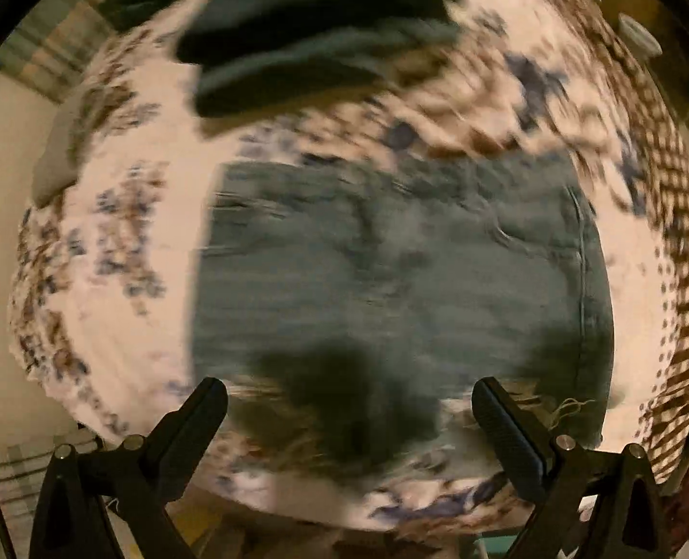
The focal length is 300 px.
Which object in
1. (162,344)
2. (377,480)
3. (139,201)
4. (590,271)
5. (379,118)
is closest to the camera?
(590,271)

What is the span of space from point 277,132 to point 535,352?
13.69 inches

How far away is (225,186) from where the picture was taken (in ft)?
1.00

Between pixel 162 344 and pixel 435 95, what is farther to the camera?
pixel 162 344

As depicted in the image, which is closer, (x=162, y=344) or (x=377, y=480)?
(x=377, y=480)

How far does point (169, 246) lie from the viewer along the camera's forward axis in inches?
12.67

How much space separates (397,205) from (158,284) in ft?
0.98

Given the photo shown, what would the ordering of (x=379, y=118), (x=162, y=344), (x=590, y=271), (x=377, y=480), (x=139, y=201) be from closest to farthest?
(x=590, y=271)
(x=377, y=480)
(x=379, y=118)
(x=162, y=344)
(x=139, y=201)

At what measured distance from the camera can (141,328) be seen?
32.2 centimetres

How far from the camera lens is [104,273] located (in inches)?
13.95

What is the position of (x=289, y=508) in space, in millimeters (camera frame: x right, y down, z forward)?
(-64, 262, 260)

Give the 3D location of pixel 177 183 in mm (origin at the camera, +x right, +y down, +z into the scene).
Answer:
(-222, -129, 333)

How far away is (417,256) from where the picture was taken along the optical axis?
0.803 ft

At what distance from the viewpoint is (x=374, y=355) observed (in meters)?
0.24

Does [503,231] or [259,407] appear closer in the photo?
[503,231]

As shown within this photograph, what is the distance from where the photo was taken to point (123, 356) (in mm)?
331

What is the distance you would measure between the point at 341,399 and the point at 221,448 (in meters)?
0.17

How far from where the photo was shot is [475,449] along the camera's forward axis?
0.22 m

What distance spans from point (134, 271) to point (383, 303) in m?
0.34

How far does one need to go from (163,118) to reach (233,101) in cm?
20.4

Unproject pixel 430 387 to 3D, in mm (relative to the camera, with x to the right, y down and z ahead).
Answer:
(73, 91, 231)

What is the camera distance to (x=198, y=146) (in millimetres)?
334

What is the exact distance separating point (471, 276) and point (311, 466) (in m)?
0.24
